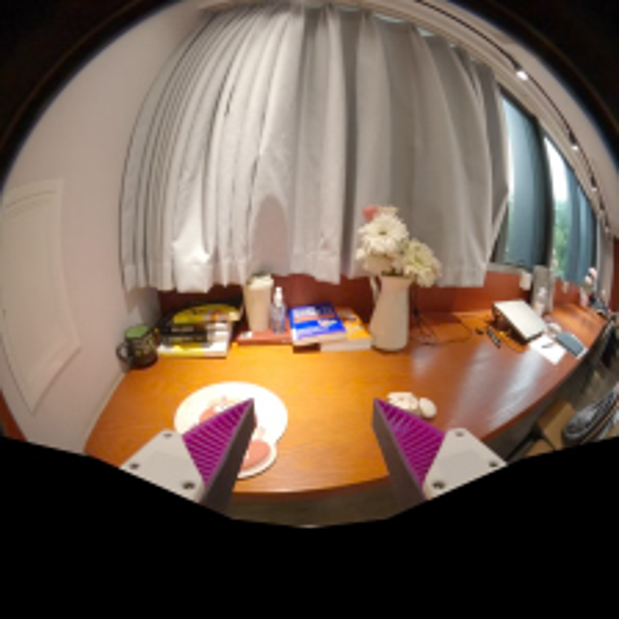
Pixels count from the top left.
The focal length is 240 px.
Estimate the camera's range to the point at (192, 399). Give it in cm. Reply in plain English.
Somewhere near 45.6 cm.

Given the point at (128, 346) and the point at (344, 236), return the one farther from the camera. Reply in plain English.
The point at (344, 236), I'd say.

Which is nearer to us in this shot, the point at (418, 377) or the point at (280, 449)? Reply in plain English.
The point at (280, 449), it seems.

